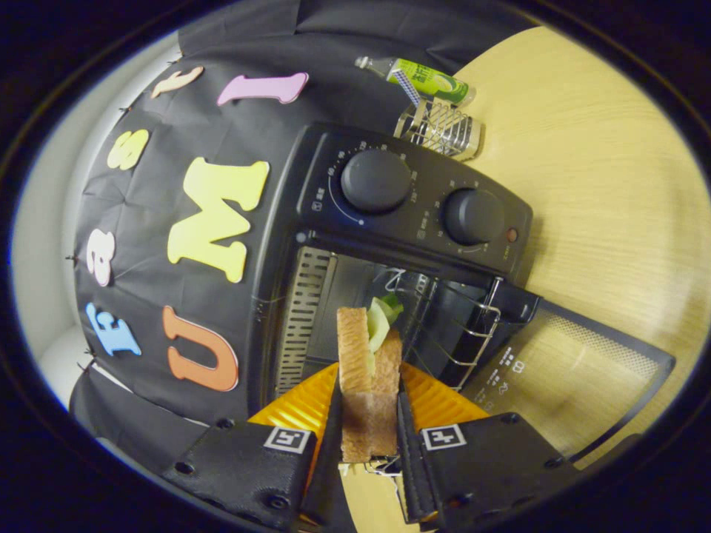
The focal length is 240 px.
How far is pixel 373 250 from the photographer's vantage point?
12.7cm

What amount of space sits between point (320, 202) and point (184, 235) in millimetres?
648

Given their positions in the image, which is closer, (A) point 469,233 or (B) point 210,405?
(A) point 469,233

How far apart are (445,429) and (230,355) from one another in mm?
647

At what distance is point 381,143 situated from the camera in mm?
112

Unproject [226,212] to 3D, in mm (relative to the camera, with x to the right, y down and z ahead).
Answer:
(-341, -162, 545)

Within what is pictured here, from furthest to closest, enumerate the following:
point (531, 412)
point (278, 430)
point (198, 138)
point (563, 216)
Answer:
1. point (198, 138)
2. point (563, 216)
3. point (531, 412)
4. point (278, 430)

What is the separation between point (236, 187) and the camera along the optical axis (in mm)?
541

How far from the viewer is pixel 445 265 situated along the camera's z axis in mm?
138

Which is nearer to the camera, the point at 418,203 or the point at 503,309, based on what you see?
the point at 418,203

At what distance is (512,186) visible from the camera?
188 millimetres

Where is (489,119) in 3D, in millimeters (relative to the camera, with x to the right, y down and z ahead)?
(179, -234, 222)

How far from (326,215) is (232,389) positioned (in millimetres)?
702

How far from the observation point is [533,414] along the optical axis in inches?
3.88

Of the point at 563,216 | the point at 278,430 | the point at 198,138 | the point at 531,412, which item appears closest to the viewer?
the point at 278,430

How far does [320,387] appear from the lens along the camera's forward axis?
0.352ft

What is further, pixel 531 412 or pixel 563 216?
pixel 563 216

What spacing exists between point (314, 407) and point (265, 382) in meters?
0.06

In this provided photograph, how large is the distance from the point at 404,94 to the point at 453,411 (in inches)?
33.07

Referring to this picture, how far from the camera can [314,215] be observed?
0.377ft

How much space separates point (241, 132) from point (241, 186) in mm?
203

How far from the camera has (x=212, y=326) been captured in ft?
1.78

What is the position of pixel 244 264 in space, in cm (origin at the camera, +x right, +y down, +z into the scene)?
(-27.8, -0.6, 54.8)
